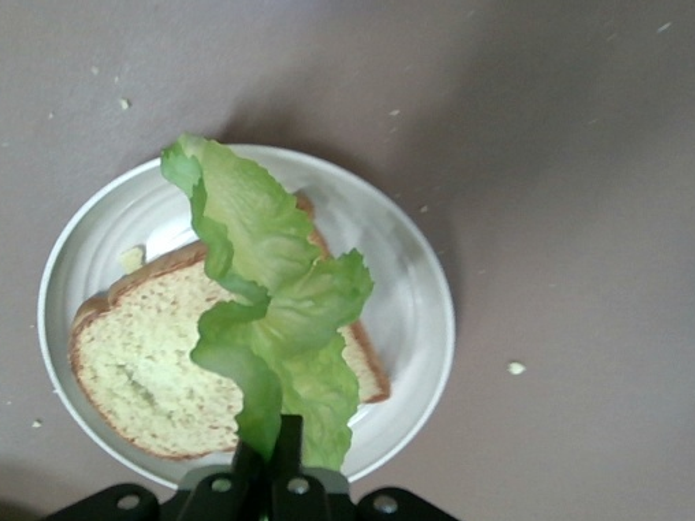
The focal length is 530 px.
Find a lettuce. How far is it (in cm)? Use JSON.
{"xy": [272, 339], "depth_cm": 17.3}
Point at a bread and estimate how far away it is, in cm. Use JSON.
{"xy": [168, 405], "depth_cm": 27.7}
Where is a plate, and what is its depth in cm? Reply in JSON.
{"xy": [138, 209], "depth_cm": 24.9}
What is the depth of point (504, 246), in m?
0.264
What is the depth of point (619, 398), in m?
0.299
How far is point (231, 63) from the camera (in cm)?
23.2
